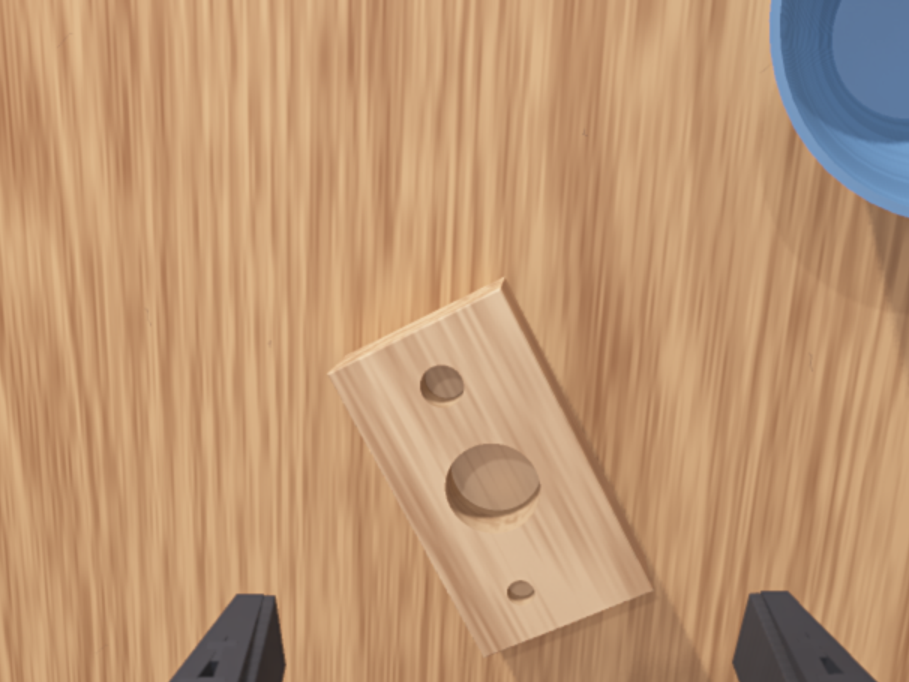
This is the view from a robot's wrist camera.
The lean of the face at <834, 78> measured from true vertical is 34°.
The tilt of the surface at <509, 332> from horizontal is 1°.
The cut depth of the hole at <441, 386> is 1 cm.
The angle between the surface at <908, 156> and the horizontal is 58°.
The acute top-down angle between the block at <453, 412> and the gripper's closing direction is 63°.
